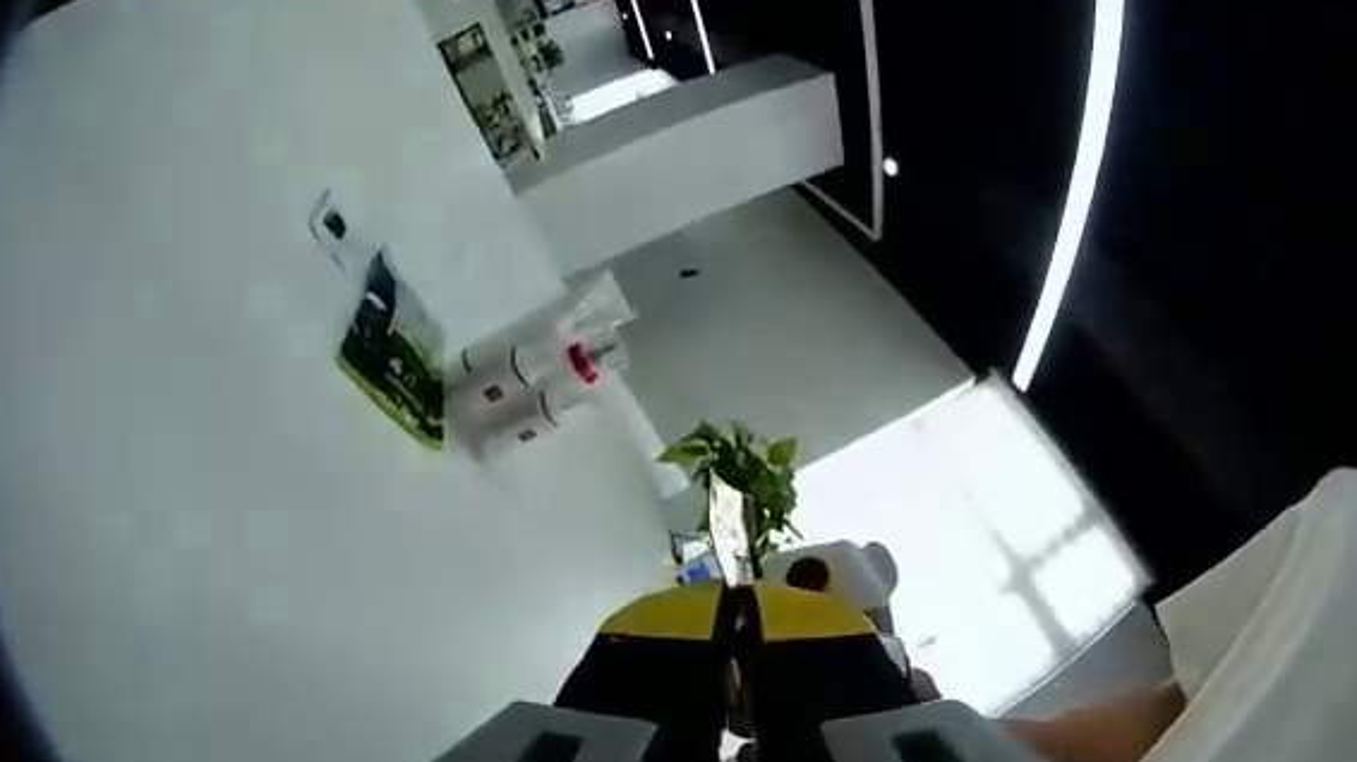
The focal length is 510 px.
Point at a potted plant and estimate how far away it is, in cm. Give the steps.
Location: (754, 463)
Opposite edges: (693, 432), (797, 530)
Size in pixels = sqrt((797 - 693)^2 + (530 - 432)^2) = 143 px
Physical size ≈ 38.0 cm
Distance = focal length * physical size / size in pixels = 510 * 38.0 / 143 = 135.5 cm
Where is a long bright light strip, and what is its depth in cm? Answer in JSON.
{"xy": [1101, 121], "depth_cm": 125.7}
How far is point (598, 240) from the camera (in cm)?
292.2
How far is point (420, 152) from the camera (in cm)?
53.3
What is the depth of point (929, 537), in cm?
236.7
